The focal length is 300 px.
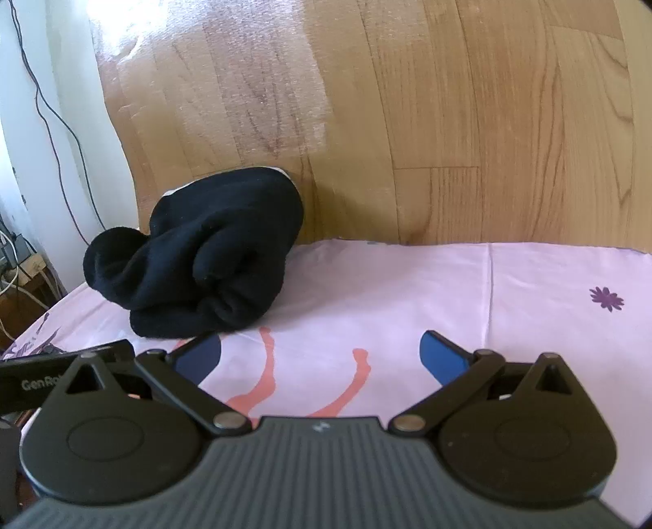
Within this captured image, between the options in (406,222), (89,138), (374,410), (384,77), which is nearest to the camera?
(374,410)

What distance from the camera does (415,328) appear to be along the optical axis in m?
0.204

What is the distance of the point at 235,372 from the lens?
0.194 metres

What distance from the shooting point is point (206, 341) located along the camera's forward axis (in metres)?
0.112

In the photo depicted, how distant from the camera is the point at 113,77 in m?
0.257

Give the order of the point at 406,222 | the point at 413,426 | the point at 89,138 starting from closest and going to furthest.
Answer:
the point at 413,426 < the point at 406,222 < the point at 89,138

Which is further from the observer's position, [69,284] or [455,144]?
[69,284]

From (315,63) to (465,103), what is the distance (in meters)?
0.117

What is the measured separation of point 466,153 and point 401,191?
0.062m

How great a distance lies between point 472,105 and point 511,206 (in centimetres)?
9.0

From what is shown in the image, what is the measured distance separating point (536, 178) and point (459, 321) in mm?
133

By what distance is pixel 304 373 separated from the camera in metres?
0.184

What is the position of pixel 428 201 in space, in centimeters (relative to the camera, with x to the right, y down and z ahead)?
(8.1, -6.1, 23.4)

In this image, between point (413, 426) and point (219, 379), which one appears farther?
point (219, 379)

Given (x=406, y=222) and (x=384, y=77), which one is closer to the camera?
(x=384, y=77)

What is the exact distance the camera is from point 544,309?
0.611 ft

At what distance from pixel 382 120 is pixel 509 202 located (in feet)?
0.400

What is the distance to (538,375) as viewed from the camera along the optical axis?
0.068 meters

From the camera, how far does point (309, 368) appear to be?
18.8 cm

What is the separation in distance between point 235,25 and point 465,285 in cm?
30.2

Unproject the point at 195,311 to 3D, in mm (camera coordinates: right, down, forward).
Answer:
(-100, 27, 211)

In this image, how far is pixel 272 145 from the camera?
0.247 meters

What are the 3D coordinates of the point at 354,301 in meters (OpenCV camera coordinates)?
(0.021, 0.021, 0.243)
